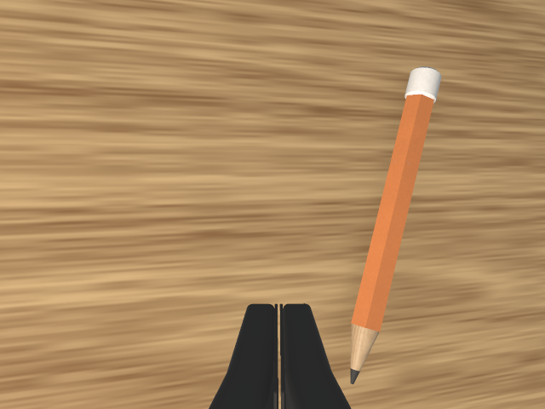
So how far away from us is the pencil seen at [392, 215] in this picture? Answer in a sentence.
From the viewpoint of this photo, the pencil seen at [392, 215] is 143 mm away.
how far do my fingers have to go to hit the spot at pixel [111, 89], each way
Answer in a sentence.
For the jaws to reach the spot at pixel [111, 89], they need to travel 50 mm to the left, 66 mm up and 29 mm forward.
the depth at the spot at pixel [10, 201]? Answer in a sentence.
The depth of the spot at pixel [10, 201] is 120 mm.
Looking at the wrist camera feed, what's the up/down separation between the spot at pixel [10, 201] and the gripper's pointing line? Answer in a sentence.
Viewed through the wrist-mounted camera, the spot at pixel [10, 201] is displaced vertically from the gripper's boresight by 36 mm up.
